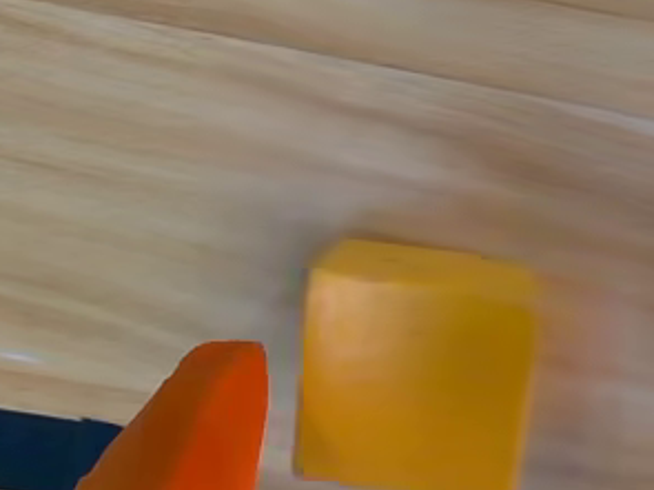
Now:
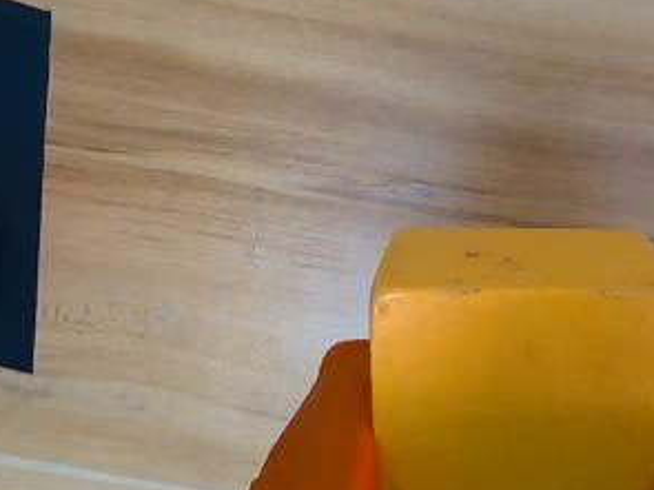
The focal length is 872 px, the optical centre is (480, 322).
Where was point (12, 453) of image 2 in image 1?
out of view
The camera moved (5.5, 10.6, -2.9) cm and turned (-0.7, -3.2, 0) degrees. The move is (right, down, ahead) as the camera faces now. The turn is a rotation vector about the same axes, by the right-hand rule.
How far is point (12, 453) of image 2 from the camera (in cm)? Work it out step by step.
Same point in image 1: out of view, so can't triangulate
Estimated depth ≈ 26.1 cm
